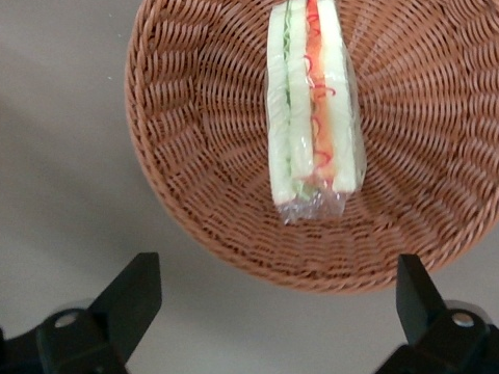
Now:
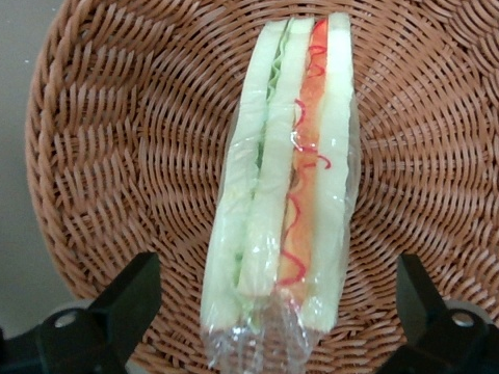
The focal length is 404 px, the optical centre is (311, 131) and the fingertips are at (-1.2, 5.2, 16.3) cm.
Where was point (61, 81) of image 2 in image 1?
[144, 82]
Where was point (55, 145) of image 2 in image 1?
[149, 129]
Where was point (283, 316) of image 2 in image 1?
[323, 186]
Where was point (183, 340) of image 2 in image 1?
[267, 249]
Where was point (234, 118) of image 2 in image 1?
[266, 80]
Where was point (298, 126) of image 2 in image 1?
[309, 72]
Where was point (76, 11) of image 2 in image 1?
[144, 31]
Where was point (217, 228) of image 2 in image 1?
[271, 146]
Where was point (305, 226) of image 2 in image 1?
[325, 132]
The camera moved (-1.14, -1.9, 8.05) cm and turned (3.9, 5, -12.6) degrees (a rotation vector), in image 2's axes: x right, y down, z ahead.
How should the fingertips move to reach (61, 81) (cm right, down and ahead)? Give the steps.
Same point in image 1: (144, 82)
Lens distortion: small
With the camera's turn undone = (144, 82) rotated by (-3.9, -5, 12.6) degrees = (116, 68)
Parallax in x = 116 − 61 = 55 px
Pixels from centre = 116 − 311 = -195 px
Depth = (focal length × move right − pixels from centre × move ahead) ÷ parallax = (404 × (-1.14) − (-195) × 8.05) ÷ 55 = (-460.56 − (-1569.75)) ÷ 55 = 1109.19 ÷ 55 = 20.2 cm
Right of the camera = (x − centre x) × depth ÷ focal length = (61 − 311) × 20.2 ÷ 404 = -12.5 cm
Down from the camera = (y − centre y) × depth ÷ focal length = (81 − 131) × 20.2 ÷ 404 = -2.5 cm
From the fingertips = (right, down, depth) − fingertips = (-12.5, -2.5, 20.2) − (-1.2, 5.2, 16.3) = (-11.3, -7.7, 3.9) cm
Between the fingers? no
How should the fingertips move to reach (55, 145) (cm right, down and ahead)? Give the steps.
Same point in image 1: (149, 129)
Lens distortion: small
With the camera's turn undone = (149, 129) rotated by (-3.9, -5, 12.6) degrees = (108, 116)
Parallax in x = 108 − 55 = 53 px
Pixels from centre = 108 − 311 = -203 px
Depth = (focal length × move right − pixels from centre × move ahead) ÷ parallax = (404 × (-1.14) − (-203) × 8.05) ÷ 53 = (-460.56 − (-1634.15)) ÷ 53 = 1173.59 ÷ 53 = 22.1 cm
Right of the camera = (x − centre x) × depth ÷ focal length = (55 − 311) × 22.1 ÷ 404 = -14.0 cm
Down from the camera = (y − centre y) × depth ÷ focal length = (145 − 131) × 22.1 ÷ 404 = 0.8 cm
From the fingertips = (right, down, depth) − fingertips = (-14.0, 0.8, 22.1) − (-1.2, 5.2, 16.3) = (-12.8, -4.4, 5.8) cm
Between the fingers? no
